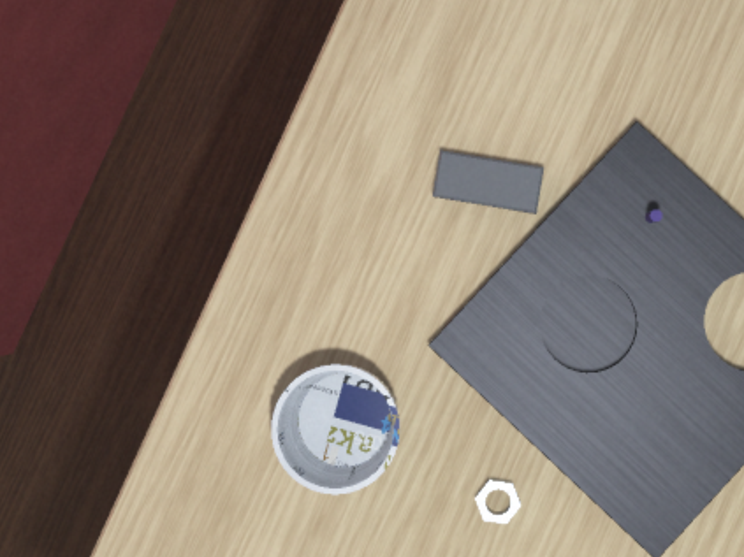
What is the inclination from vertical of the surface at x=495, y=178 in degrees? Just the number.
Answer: 90
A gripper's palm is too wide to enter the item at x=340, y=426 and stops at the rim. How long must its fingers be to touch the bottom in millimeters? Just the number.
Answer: 38
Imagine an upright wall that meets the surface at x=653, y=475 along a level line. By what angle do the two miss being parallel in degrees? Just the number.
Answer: 90
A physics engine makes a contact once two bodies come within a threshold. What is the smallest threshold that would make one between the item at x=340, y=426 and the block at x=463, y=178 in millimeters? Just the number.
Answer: 90
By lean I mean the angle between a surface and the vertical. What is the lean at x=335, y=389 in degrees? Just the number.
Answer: 90
